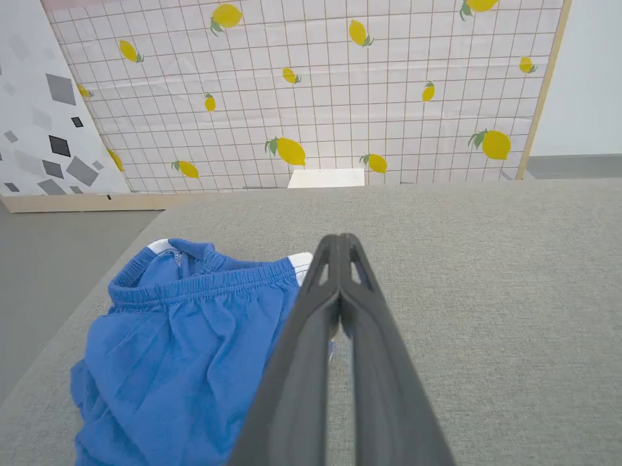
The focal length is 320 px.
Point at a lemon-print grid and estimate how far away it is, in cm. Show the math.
Location: (355, 112)
Edge pixels: (92, 96), (537, 96)
Apparent span = 537 − 92 = 445 px
Actual span ≈ 119.4 cm
Distance from the camera = focal length × actual span ÷ apparent span = 320 × 119.4 ÷ 445 = 85.9 cm
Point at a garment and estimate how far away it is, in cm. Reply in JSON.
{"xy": [182, 338], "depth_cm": 20.4}
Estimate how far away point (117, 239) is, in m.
1.01
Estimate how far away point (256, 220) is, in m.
0.39
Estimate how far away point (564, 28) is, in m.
0.70
